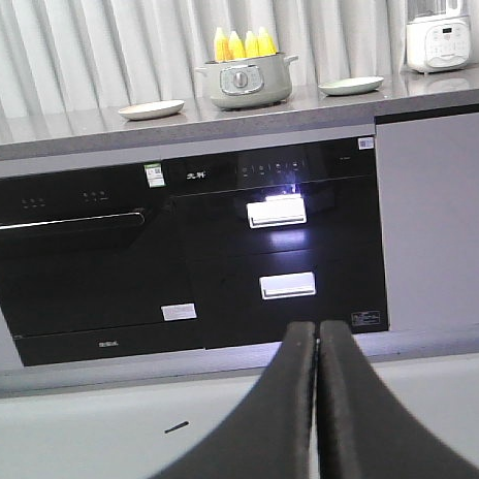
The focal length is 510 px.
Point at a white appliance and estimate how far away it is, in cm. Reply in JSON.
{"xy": [438, 31], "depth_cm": 166.8}
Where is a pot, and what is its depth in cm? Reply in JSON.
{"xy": [254, 82], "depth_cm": 141.5}
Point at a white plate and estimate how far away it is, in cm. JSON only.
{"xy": [142, 108], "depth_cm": 160.6}
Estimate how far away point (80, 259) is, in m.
1.524
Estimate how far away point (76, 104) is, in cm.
201.5
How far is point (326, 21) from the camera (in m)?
1.868
